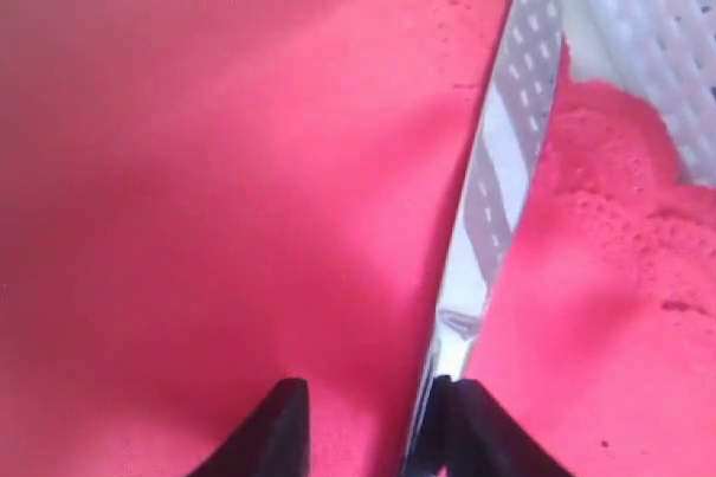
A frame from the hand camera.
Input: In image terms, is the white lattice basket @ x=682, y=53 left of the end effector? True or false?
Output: false
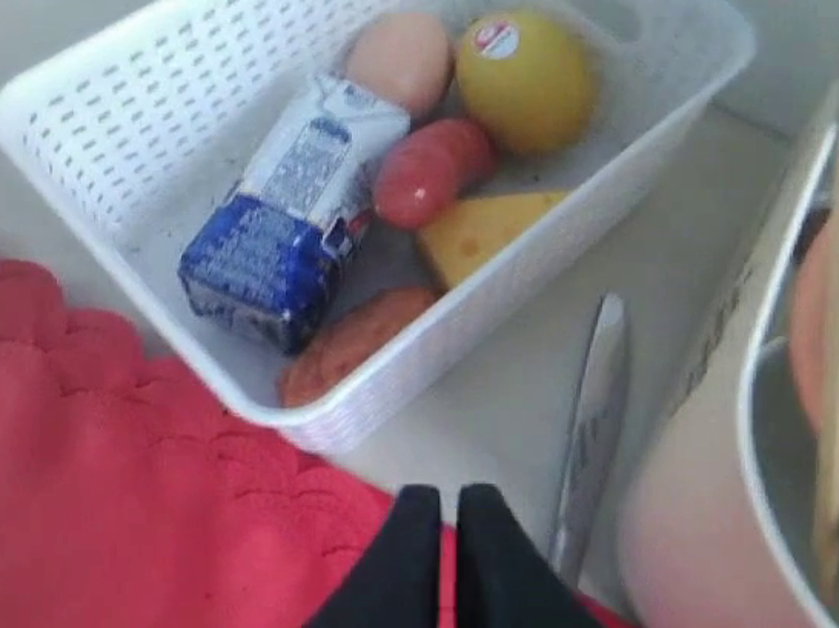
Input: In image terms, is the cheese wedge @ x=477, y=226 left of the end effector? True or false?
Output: false
